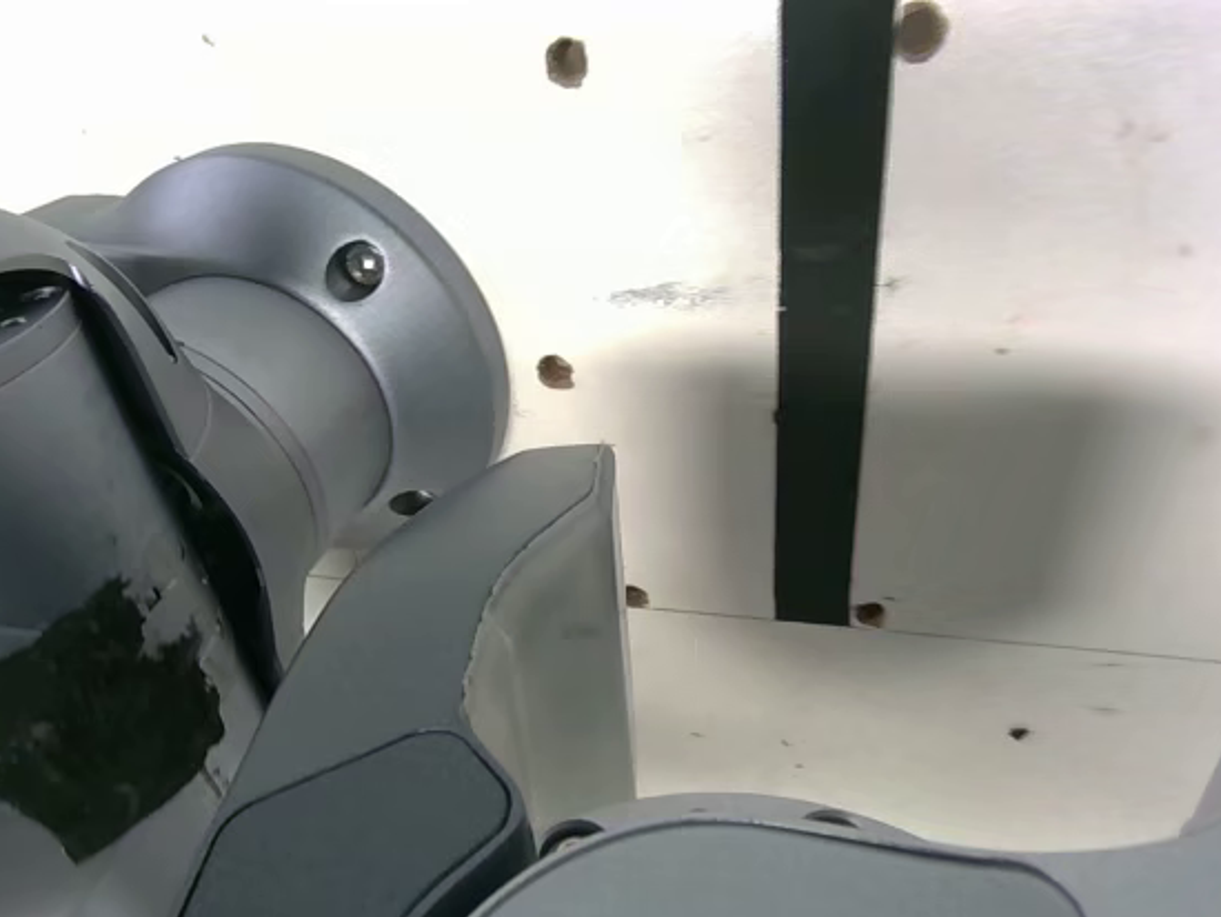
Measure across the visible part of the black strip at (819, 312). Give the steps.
Real span: about 1.9 cm
Edges: (781, 312), (874, 313)
Apparent span = sqrt((874 - 781)^2 + (313 - 312)^2) = 93 px
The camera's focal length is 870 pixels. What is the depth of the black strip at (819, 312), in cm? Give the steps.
Distance from the camera = focal length * real span / apparent span = 870 * 1.9 / 93 = 17.8 cm
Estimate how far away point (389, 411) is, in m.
0.199
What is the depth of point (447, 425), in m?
0.207
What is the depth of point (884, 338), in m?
0.185
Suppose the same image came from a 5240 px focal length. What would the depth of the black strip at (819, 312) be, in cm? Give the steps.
Distance from the camera = focal length * real span / apparent span = 5240 * 1.9 / 93 = 107.1 cm
